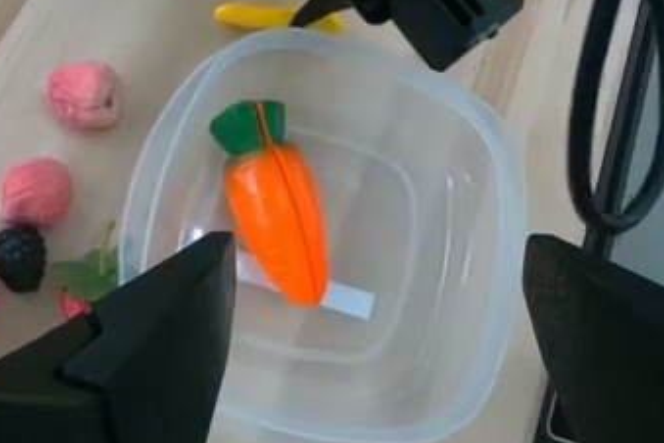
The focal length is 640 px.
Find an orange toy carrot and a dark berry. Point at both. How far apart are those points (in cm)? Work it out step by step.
Orange toy carrot: at (269, 183), depth ≈ 26.7 cm
Dark berry: at (16, 244), depth ≈ 25.0 cm
Offset across the image ≈ 10.1 cm
Depth offset = 26.7 - 25.0 = 1.7 cm
Total distance = √(offset across the image² + depth offset²) = √(10.1² + 1.7²) = 10.2 cm
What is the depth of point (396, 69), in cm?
34.6
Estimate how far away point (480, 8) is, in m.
0.23
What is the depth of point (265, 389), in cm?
28.8
